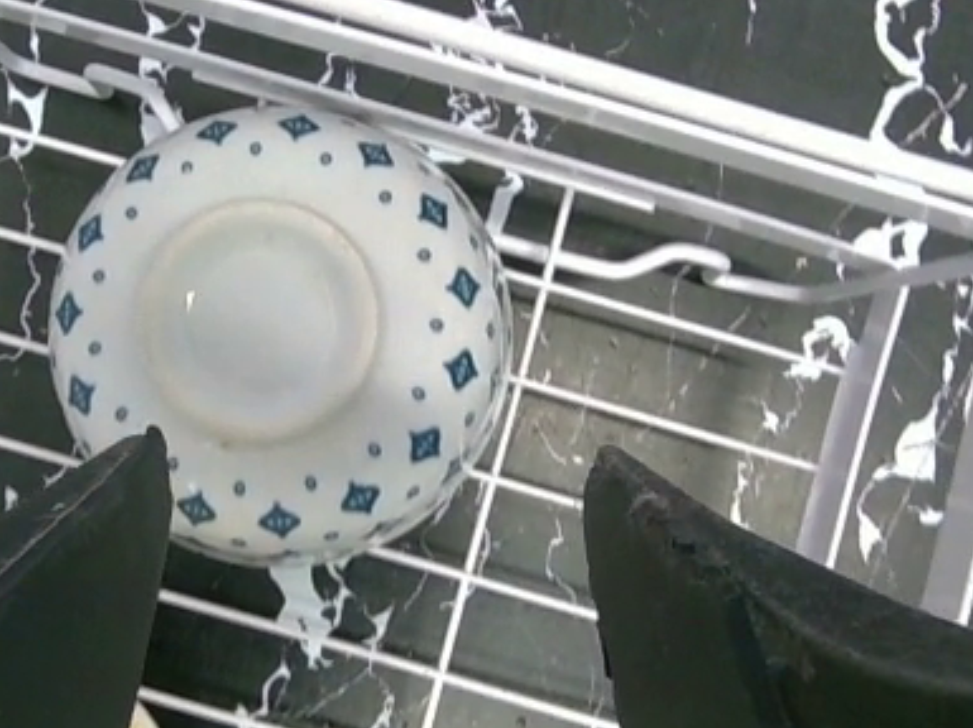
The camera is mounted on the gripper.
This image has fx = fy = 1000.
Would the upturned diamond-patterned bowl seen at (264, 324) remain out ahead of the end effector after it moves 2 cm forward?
Yes.
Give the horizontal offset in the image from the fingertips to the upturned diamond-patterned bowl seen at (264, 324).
Left by 2.4 cm.
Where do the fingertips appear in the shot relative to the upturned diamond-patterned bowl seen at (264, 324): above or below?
Below.
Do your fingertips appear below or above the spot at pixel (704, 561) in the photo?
Above.
